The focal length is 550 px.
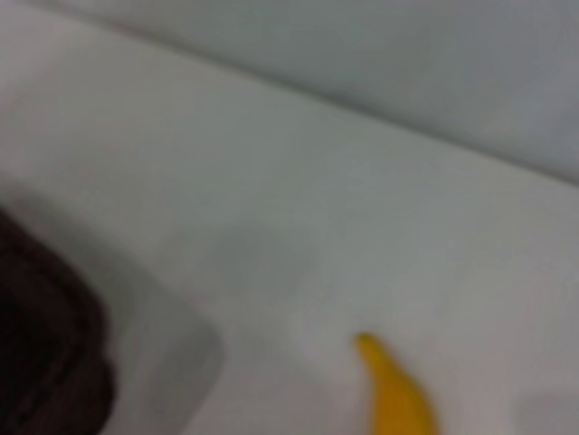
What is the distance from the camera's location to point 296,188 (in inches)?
17.41

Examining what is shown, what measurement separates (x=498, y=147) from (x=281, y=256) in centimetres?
19.6

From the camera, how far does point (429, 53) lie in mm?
410

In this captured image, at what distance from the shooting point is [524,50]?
369 mm

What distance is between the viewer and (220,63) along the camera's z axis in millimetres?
550

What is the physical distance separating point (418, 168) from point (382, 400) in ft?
0.64

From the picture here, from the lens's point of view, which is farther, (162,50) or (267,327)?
(162,50)

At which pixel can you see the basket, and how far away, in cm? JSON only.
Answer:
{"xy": [45, 345], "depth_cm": 36.7}

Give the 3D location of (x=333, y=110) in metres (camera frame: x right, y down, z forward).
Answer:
(0.034, -0.098, 0.494)

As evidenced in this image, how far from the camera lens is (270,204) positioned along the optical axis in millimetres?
434

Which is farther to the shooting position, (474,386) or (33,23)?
(33,23)

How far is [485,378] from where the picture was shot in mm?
336

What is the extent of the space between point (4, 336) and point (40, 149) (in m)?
0.19

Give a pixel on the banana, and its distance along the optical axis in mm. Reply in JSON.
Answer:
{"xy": [394, 390], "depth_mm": 331}

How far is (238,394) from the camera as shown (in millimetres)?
343

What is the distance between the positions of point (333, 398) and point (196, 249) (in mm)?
152

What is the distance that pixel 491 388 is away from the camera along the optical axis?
332 mm

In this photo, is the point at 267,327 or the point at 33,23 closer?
the point at 267,327

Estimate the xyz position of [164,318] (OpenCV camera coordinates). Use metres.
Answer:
(-0.091, 0.069, 0.381)
